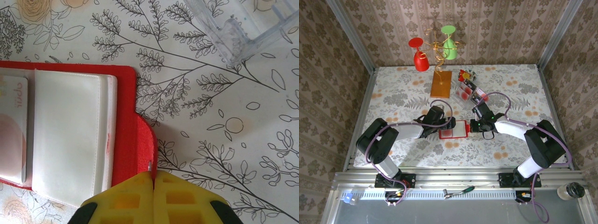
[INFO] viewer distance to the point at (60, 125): 0.13 m
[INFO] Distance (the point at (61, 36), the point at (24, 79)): 0.04 m
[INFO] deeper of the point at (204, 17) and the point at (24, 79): The point at (24, 79)
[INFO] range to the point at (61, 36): 0.13 m
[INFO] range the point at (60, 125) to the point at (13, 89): 0.05 m
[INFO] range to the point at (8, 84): 0.14 m
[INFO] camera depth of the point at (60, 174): 0.13 m
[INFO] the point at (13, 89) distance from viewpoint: 0.14 m
